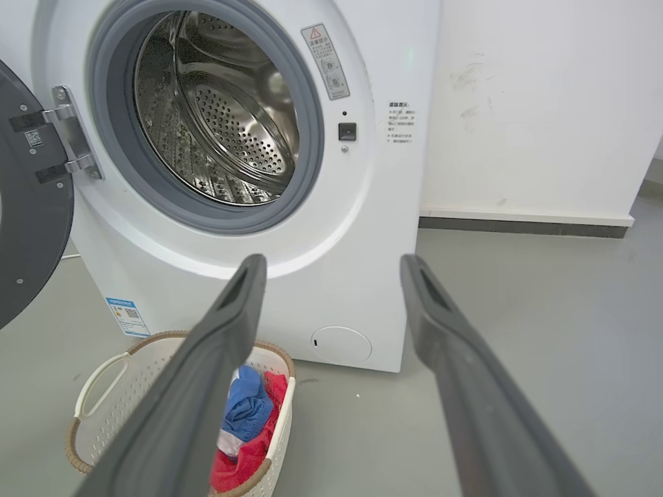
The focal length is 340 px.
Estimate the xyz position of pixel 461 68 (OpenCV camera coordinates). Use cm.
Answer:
(32.9, -45.7, 85.7)

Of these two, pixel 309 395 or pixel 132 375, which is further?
pixel 309 395

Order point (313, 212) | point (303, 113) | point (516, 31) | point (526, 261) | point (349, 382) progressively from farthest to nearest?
point (526, 261), point (516, 31), point (349, 382), point (313, 212), point (303, 113)

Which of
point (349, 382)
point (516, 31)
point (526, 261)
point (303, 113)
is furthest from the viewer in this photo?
point (526, 261)

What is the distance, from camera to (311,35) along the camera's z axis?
0.375 metres

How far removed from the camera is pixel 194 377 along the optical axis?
70 millimetres

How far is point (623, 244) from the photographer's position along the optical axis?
1.015 meters

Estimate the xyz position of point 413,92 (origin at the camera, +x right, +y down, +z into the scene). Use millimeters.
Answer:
(89, -171, 371)

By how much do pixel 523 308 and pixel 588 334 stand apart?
138 millimetres

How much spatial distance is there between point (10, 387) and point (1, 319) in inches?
14.07

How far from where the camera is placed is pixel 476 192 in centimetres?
103.2

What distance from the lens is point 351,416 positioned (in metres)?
0.625

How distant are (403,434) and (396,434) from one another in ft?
0.043

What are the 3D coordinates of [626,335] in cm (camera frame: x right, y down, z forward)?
(65.3, 19.2, 74.2)

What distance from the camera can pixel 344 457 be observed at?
22.32 inches

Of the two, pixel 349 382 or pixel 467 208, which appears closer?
pixel 349 382

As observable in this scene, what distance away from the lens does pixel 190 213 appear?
21.88 inches

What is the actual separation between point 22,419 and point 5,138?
0.555m

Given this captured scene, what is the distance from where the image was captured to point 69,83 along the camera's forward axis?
0.462 metres

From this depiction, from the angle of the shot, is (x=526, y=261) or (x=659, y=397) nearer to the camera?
(x=659, y=397)

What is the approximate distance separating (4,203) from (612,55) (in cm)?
123.9

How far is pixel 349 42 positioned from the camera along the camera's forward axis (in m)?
0.366

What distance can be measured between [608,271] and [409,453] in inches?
30.28
